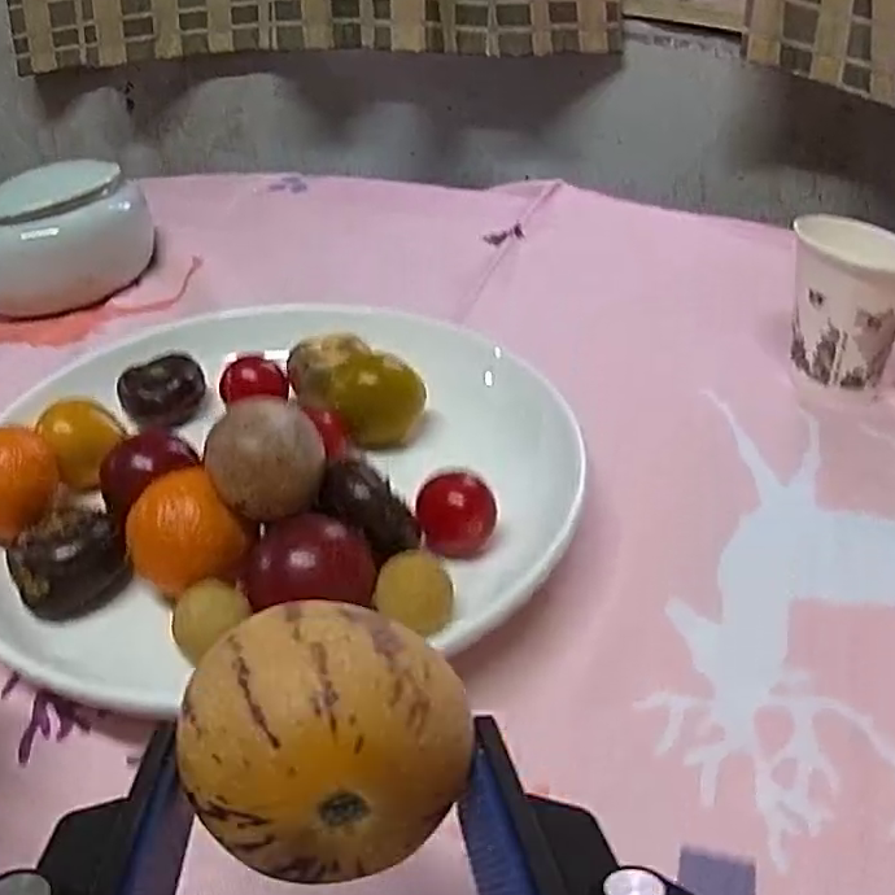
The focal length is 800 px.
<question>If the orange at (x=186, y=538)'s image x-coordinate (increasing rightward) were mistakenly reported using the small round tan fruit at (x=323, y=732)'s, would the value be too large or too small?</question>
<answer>too large</answer>
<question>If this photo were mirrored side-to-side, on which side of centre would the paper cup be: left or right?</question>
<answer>left</answer>
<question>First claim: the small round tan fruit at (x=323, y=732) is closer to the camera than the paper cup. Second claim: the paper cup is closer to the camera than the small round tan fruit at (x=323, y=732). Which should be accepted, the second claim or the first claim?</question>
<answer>the first claim</answer>
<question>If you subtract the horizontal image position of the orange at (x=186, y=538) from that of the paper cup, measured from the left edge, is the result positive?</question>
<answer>yes</answer>
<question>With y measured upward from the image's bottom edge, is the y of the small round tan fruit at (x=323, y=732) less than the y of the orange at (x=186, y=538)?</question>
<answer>yes</answer>
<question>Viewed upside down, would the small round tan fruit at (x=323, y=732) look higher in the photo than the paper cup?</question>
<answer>yes</answer>
